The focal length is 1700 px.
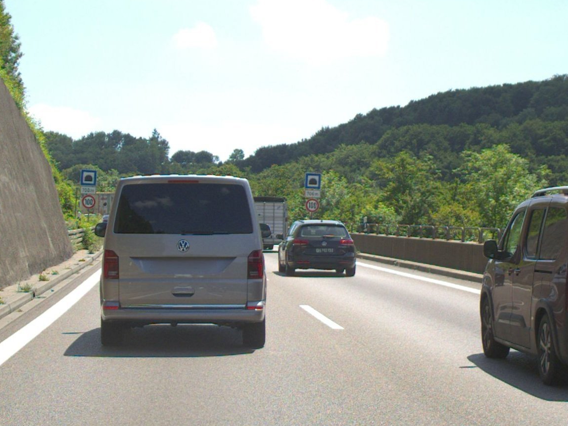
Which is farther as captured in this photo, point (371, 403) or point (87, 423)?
point (371, 403)

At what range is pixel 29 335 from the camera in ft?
68.5

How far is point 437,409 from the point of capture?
13.7m

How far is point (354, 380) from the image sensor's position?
15953mm

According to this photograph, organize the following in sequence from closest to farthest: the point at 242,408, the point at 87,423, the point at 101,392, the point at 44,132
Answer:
the point at 87,423, the point at 242,408, the point at 101,392, the point at 44,132

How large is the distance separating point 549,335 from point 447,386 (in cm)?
111

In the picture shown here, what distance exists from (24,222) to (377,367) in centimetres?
1959

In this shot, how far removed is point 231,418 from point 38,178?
30313 millimetres

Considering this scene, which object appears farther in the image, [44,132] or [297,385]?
[44,132]

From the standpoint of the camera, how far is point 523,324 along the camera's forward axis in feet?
56.6

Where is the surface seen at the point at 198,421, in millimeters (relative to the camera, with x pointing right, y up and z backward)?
(-635, -1541, -12555)

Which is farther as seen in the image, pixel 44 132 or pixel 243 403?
pixel 44 132

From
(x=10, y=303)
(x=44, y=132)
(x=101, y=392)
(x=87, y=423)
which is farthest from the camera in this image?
(x=44, y=132)

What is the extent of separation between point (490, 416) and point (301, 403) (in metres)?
1.60

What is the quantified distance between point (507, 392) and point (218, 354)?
4.37 meters

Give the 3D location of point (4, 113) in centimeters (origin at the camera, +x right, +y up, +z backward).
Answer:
(-627, 222, -3795)

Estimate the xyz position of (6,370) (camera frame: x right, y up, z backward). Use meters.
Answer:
(-2.68, -1.52, -16.33)

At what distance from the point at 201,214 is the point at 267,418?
543 cm

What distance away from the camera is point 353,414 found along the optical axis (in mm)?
13119

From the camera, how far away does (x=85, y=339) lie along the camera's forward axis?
799 inches

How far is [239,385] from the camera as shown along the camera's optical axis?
15.2 metres

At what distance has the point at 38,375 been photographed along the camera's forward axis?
15964 millimetres

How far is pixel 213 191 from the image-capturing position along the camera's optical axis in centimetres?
1793
